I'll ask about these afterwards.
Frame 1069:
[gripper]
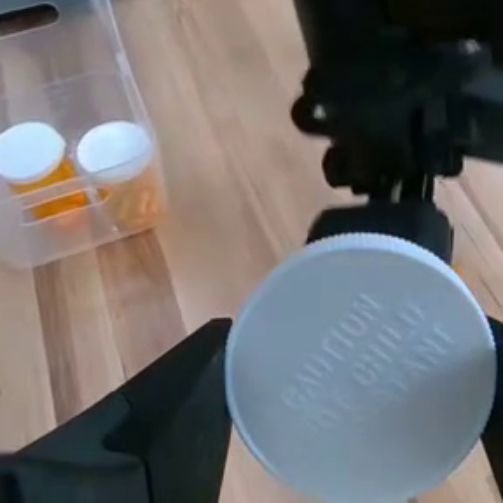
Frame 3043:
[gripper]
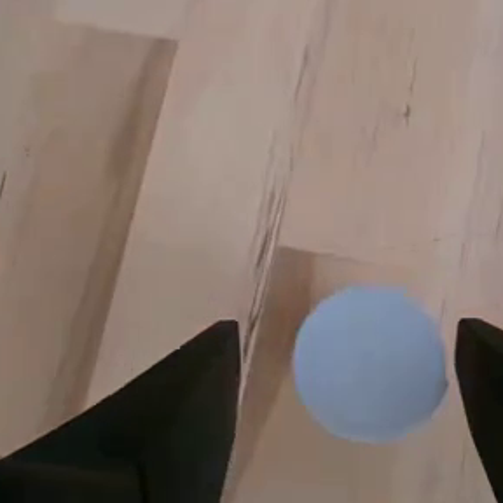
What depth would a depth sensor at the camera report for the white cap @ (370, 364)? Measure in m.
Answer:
0.091 meters
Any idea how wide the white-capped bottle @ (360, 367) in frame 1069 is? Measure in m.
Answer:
0.045 meters
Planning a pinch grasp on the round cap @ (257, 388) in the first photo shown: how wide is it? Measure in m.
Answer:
0.044 meters
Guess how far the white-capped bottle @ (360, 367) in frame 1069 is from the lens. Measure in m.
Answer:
0.092 meters
